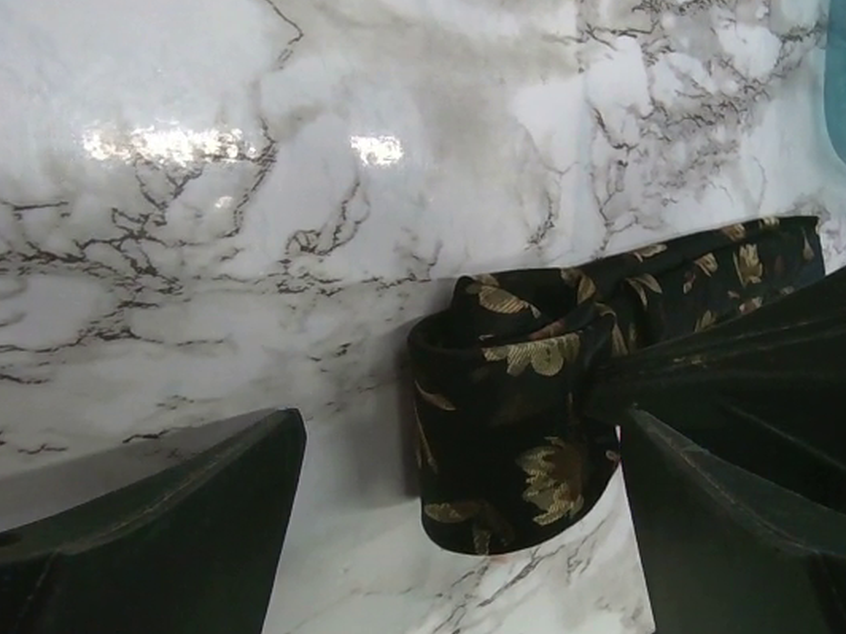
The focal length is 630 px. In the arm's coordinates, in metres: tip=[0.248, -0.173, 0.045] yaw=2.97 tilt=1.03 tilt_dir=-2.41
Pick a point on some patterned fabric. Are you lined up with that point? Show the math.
Patterned fabric: pixel (516, 464)
Spot straight below the gripper: (432, 418)
Offset right in the image: about 0.018 m
Offset up in the image: about -0.013 m
Image right, in the arm's axes = (cos(yaw), sin(yaw)) = (cos(2.97), sin(2.97)) = (-0.985, 0.171)
Image up, in the arm's axes = (-sin(yaw), cos(yaw)) = (-0.171, -0.985)
Move = offset right * image right + offset up * image up = 0.018 * (-0.985, 0.171) + (-0.013) * (-0.171, -0.985) = (-0.016, 0.016) m
Target = tip + move = (0.248, -0.173) + (-0.016, 0.016) = (0.232, -0.157) m
Distance to move = sqrt((-0.016)^2 + 0.016^2) = 0.023 m
Lined up (within 0.02 m)? 0.023 >= 0.02, so no
